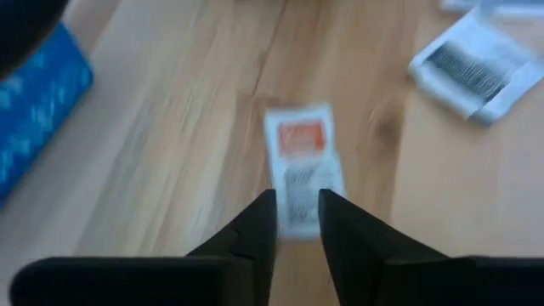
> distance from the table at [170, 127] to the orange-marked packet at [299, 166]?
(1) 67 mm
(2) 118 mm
1
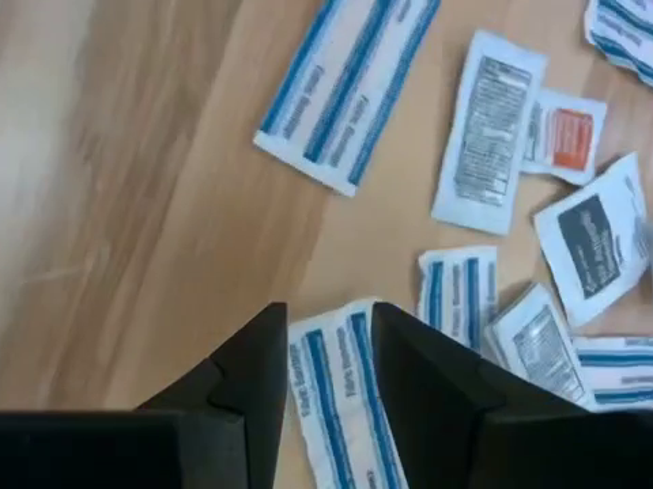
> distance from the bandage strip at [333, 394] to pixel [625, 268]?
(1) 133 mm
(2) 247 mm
1
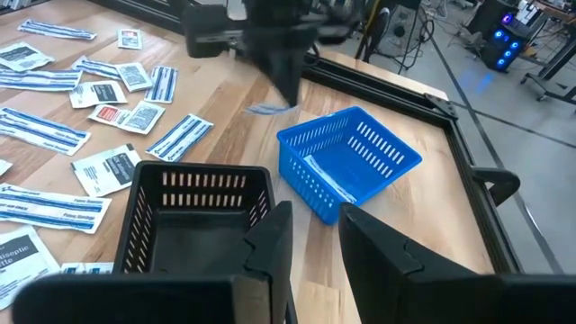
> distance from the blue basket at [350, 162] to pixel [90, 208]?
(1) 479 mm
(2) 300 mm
2
